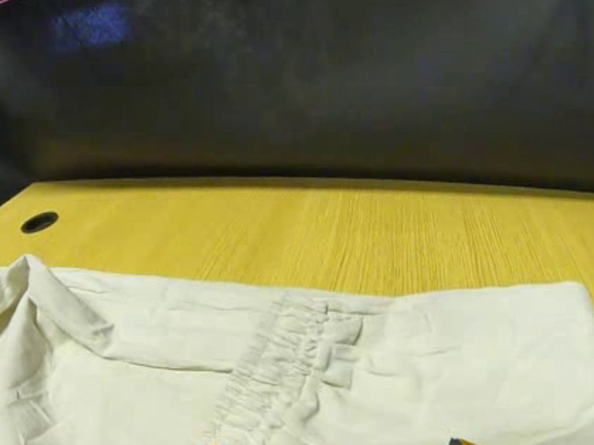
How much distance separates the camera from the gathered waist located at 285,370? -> 25.4 centimetres.
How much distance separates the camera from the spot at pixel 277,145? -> 56.5 centimetres.
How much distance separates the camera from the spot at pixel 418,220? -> 48.4 centimetres.
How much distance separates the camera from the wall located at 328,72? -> 49.1 centimetres.
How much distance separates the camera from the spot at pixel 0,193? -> 69.0 centimetres.
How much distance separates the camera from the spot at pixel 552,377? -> 23.6 centimetres.
